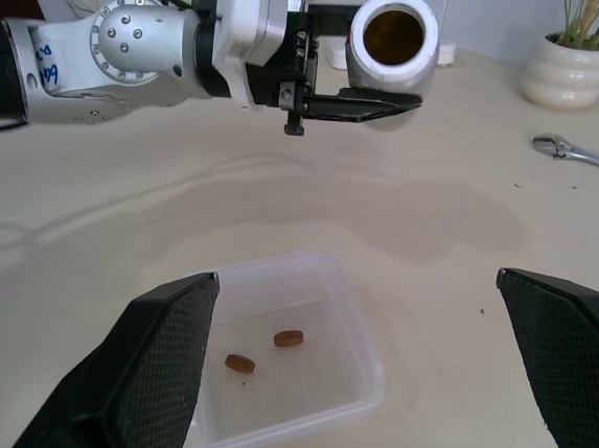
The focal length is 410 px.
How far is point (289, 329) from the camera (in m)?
0.27
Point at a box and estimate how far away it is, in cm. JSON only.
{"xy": [282, 350], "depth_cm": 25.7}
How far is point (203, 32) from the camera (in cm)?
23.5
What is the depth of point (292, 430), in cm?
21.4
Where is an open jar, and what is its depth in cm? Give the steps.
Location: (392, 41)
Opposite edges: (346, 47), (438, 47)
Size in the image = 438 − 346 = 92 px
Real size ≈ 4.7 cm
Distance from the camera = focal length × real size / size in the image = 410 × 4.7 / 92 = 20.9 cm
